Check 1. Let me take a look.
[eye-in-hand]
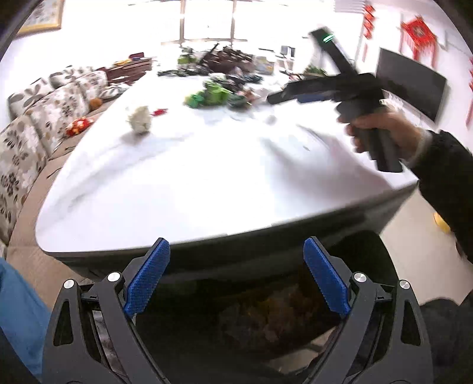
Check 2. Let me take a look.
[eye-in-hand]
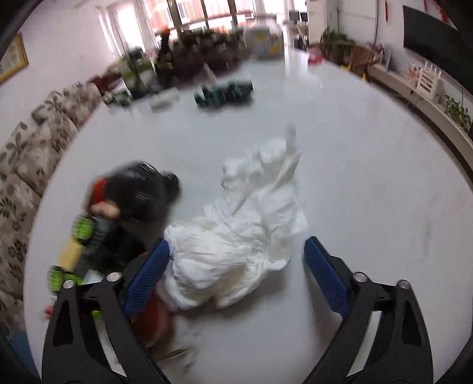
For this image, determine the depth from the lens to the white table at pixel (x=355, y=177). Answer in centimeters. Approximately 15.6 cm.
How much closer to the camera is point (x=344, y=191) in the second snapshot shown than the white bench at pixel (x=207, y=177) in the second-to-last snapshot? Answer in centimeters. 4.6 cm.
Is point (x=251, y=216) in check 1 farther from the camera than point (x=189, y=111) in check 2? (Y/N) N.
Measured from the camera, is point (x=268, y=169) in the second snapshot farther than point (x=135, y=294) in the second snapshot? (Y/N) Y.
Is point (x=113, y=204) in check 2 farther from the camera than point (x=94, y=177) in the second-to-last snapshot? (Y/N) N.
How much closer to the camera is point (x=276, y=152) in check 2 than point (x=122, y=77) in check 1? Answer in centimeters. 192.7 cm.
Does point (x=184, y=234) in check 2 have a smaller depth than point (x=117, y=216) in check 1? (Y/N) Y.
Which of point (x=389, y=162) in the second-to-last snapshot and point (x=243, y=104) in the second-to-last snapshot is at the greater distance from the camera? Point (x=243, y=104) in the second-to-last snapshot.
